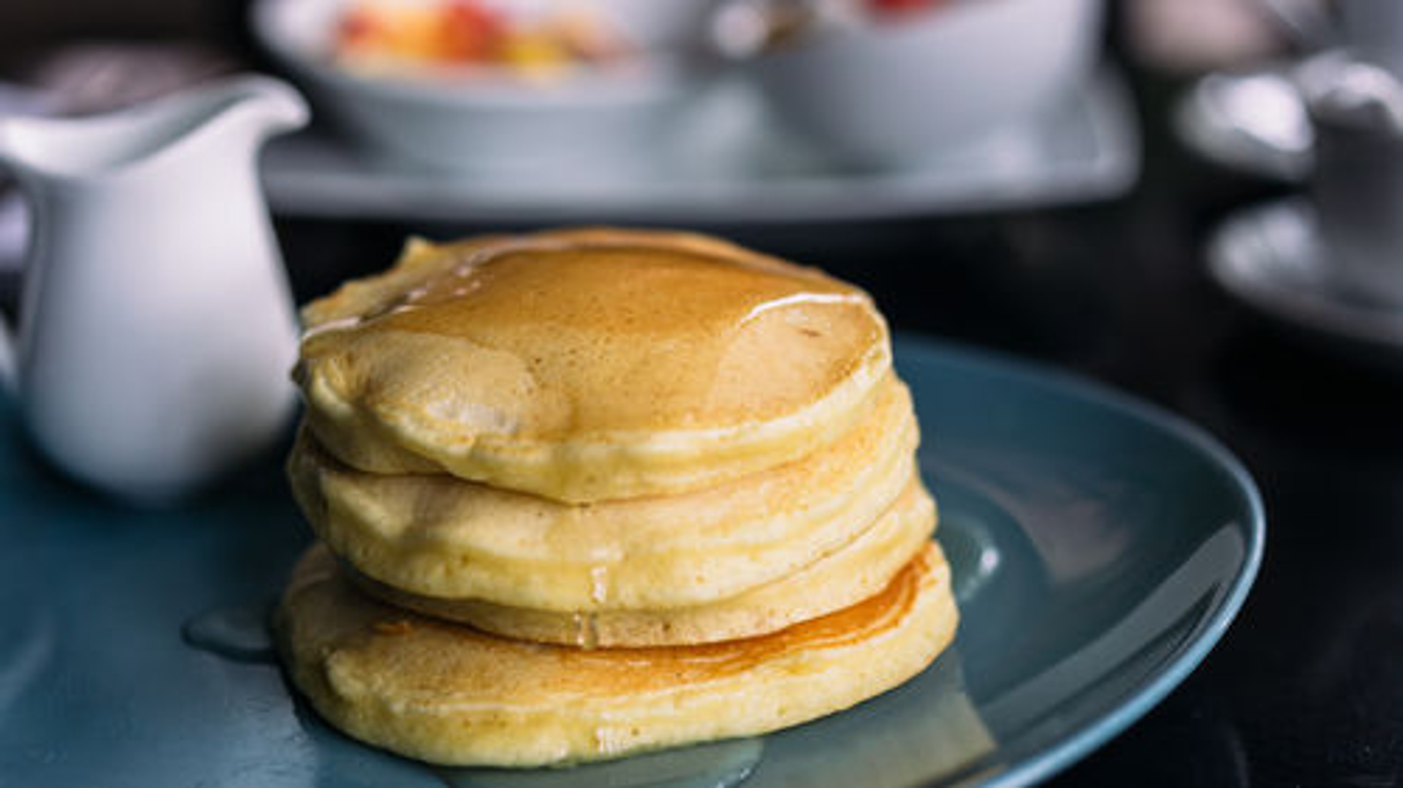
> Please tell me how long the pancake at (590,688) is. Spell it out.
four inches
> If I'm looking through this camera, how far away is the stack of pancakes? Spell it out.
fifteen inches
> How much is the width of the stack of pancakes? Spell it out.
four inches
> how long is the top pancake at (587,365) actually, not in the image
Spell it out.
four inches
